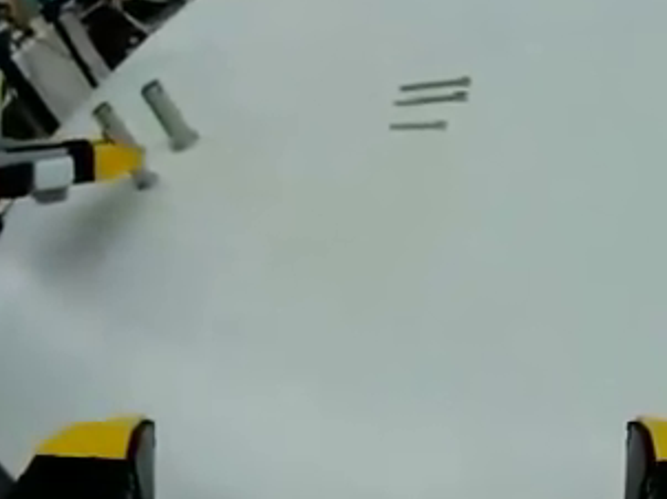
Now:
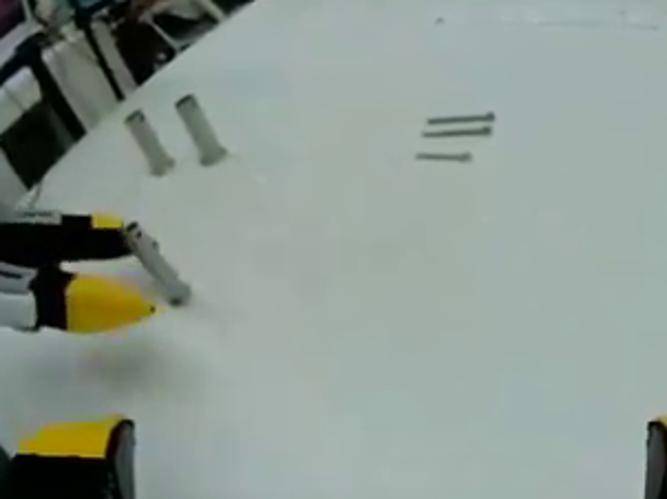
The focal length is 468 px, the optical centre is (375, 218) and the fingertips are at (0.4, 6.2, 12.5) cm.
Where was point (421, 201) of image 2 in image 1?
[396, 175]
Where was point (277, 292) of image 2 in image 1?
[252, 279]
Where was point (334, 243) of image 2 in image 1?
[309, 225]
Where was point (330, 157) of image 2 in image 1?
[301, 134]
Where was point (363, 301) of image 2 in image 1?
[340, 284]
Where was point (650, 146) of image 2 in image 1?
[633, 105]
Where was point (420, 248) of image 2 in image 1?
[397, 224]
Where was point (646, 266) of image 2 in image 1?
[632, 233]
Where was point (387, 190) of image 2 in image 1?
[360, 165]
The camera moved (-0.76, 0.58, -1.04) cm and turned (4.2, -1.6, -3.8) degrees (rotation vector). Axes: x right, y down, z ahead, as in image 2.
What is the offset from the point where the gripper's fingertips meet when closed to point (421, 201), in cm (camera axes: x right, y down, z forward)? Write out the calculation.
Same point in image 1: (396, 175)
Lens distortion: too large to triangulate
Depth by eye: about 29.4 cm
Right of the camera = (x - centre x) * depth / focal length = (421 - 375) * 29.4 / 468 = 2.9 cm
Down from the camera = (y - centre y) * depth / focal length = (201 - 218) * 29.4 / 468 = -1.1 cm
Offset = (right, down, depth) - fingertips = (2.9, -1.1, 29.4) - (0.4, 6.2, 12.5) = (2.5, -7.3, 16.9) cm
Is that point where the fingertips would close? no
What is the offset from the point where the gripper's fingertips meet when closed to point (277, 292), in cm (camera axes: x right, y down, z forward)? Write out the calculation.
Same point in image 1: (252, 279)
Lens distortion: too large to triangulate
Depth by eye: about 26.7 cm
Right of the camera = (x - centre x) * depth / focal length = (277 - 375) * 26.7 / 468 = -5.6 cm
Down from the camera = (y - centre y) * depth / focal length = (292 - 218) * 26.7 / 468 = 4.2 cm
Offset = (right, down, depth) - fingertips = (-5.6, 4.2, 26.7) - (0.4, 6.2, 12.5) = (-6.0, -2.0, 14.2) cm
Is that point where the fingertips would close? no
